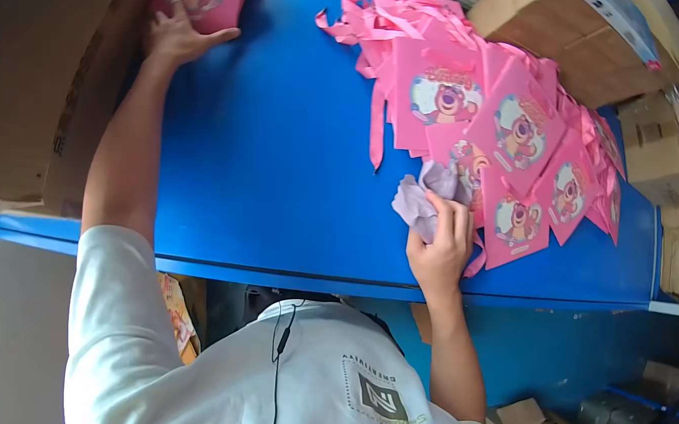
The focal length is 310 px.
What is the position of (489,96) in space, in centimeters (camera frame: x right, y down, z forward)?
(21.8, -17.5, 39.3)

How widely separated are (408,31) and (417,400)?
481 millimetres

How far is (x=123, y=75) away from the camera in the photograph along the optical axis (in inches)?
15.77

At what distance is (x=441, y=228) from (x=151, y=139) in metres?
0.360

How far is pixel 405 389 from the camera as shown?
0.298m

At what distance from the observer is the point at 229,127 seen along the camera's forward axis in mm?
419

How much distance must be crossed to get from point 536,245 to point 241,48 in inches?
24.29

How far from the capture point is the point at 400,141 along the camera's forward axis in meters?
0.427

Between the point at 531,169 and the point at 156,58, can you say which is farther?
the point at 531,169

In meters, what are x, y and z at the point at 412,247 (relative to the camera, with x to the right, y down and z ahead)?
(0.102, 0.048, 0.419)

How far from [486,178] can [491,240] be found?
0.339ft

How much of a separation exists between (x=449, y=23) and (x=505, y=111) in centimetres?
16.5

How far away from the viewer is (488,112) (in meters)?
0.399

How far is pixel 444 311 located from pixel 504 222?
190 mm

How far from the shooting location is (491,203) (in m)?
0.450

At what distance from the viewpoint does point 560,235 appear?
0.501 metres

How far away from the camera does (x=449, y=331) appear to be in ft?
1.284

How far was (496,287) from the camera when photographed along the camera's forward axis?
49.5cm

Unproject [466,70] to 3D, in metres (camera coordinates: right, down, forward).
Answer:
(0.191, -0.220, 0.406)
